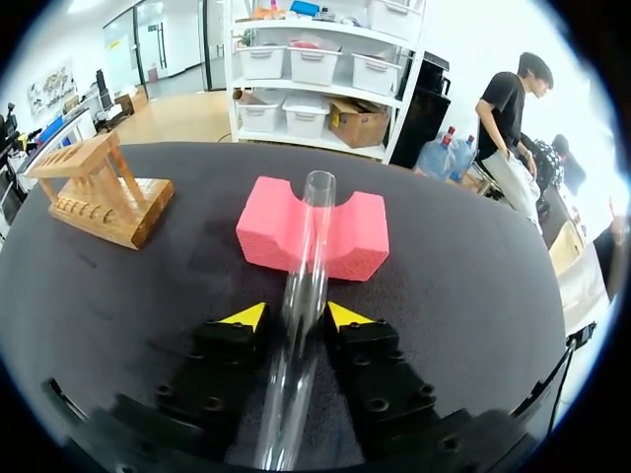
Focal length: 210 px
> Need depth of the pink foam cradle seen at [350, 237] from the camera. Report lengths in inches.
4.2 inches
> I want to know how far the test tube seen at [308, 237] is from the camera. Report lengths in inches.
4.5 inches
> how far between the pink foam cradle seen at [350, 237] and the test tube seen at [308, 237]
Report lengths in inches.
0.9 inches
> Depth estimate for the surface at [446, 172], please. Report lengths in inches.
44.4 inches
